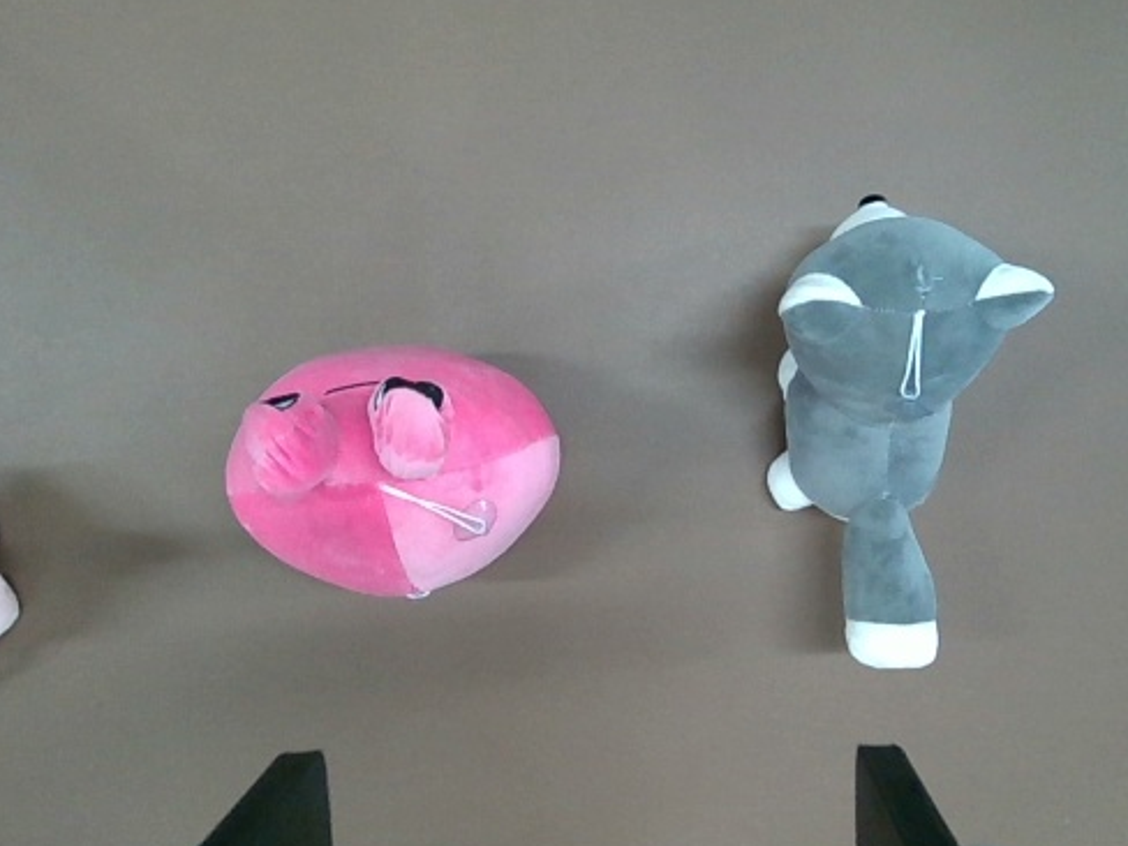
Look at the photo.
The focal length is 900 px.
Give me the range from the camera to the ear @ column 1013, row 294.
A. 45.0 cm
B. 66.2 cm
A
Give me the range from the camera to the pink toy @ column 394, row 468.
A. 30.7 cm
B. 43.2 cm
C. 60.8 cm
B
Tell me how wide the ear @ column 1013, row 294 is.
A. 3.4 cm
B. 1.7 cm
A
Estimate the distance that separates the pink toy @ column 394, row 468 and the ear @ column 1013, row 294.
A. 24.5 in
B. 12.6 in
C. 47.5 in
B
